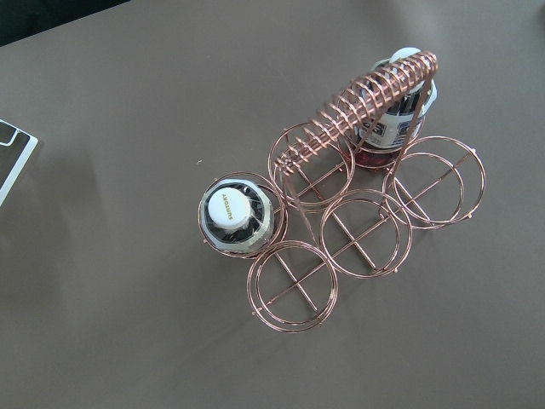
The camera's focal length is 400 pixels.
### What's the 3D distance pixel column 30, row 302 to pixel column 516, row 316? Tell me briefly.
60.7 centimetres or so.

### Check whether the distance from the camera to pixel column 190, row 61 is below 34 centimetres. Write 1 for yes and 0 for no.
0

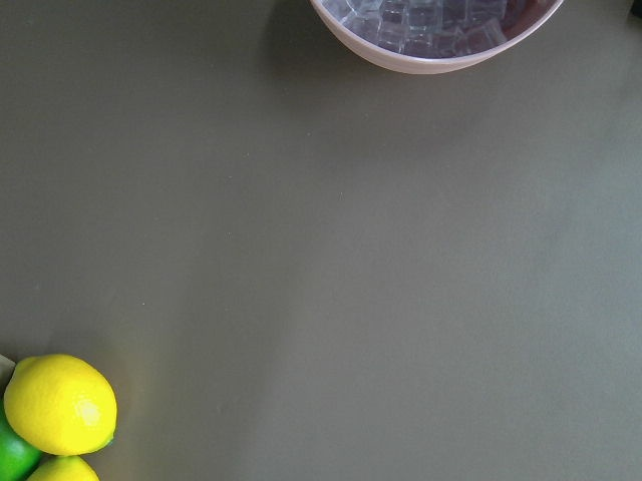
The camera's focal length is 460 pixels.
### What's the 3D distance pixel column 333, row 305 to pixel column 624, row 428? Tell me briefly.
26.3 centimetres or so.

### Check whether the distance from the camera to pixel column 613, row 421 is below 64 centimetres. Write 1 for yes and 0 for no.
1

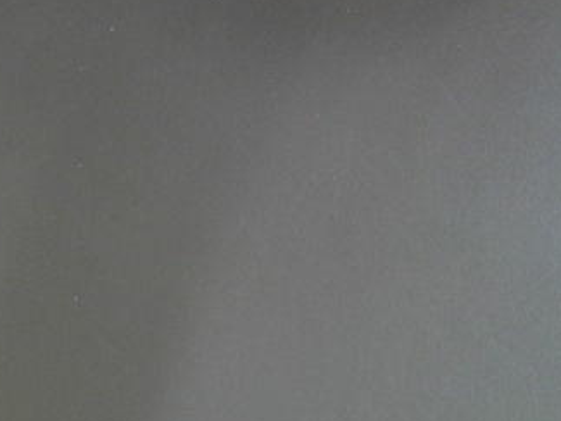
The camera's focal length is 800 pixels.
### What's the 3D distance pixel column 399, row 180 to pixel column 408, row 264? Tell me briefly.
4.1 centimetres or so.

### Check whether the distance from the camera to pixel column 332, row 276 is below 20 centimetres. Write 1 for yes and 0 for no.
0

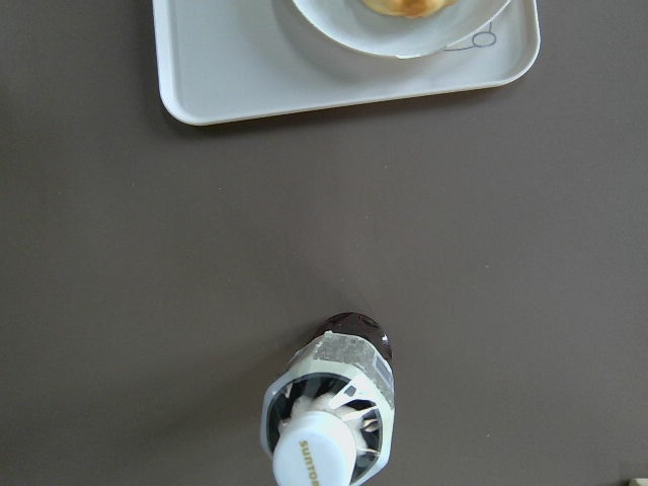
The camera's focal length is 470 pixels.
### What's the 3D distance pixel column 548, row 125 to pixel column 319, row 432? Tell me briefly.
30.7 centimetres or so.

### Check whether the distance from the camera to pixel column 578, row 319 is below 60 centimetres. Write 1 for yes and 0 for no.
1

